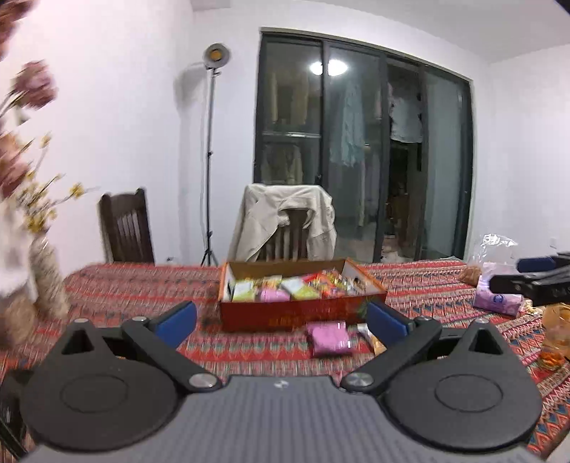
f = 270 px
Q1. hey which is further back, the spot at (225, 66) or the spot at (353, 215)
A1. The spot at (353, 215) is farther.

Q2. I'm wondering how far the spot at (353, 215) is from the spot at (107, 52).
A2. ~251cm

Q3. How much is the distance from the spot at (203, 35) to the spot at (225, 66)?
A3. About 38cm, straight-line.

Q4. distance camera the spot at (499, 346)
A4. Looks like 6cm.

